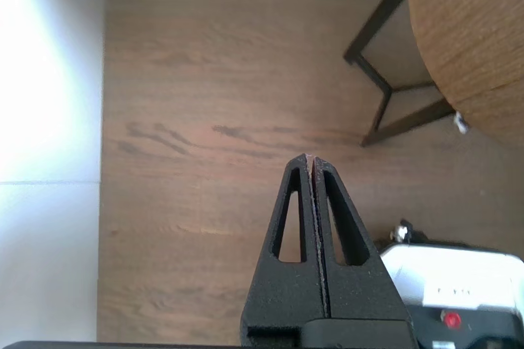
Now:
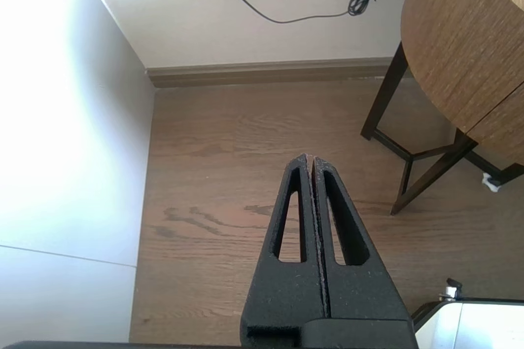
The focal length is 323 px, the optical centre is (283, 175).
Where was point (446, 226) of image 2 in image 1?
[410, 163]
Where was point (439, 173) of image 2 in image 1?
[415, 125]
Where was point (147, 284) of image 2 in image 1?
[113, 199]
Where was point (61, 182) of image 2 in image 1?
[1, 103]
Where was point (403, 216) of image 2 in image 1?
[372, 149]
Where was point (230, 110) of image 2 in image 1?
[199, 11]
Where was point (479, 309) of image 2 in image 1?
[423, 252]
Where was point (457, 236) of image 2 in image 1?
[417, 173]
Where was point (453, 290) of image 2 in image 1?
[404, 230]
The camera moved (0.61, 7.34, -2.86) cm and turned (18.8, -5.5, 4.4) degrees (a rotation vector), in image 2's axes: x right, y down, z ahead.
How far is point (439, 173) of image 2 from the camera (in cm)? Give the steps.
Same point in image 1: (415, 125)
Lens distortion: small
With the camera's turn undone = (415, 125) rotated by (-18.8, 5.5, -4.4) degrees = (452, 220)
Parallax in y = 220 - 173 = 47 px
Pixels from centre = 220 - 175 = 45 px
Depth = (focal length * move down - pixels from centre * move ahead) / parallax = (323 * 7.34 - 45 * (-2.86)) / 47 = (2370.82 - (-128.7)) / 47 = 2499.52 / 47 = 53.2 cm
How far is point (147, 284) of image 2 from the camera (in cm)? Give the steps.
Same point in image 1: (113, 199)
Lens distortion: small
With the camera's turn undone = (113, 199) rotated by (-18.8, 5.5, -4.4) degrees = (145, 321)
Parallax in y = 321 - 284 = 37 px
Pixels from centre = 321 - 175 = 146 px
Depth = (focal length * move down - pixels from centre * move ahead) / parallax = (323 * 7.34 - 146 * (-2.86)) / 37 = (2370.82 - (-417.56)) / 37 = 2788.38 / 37 = 75.4 cm
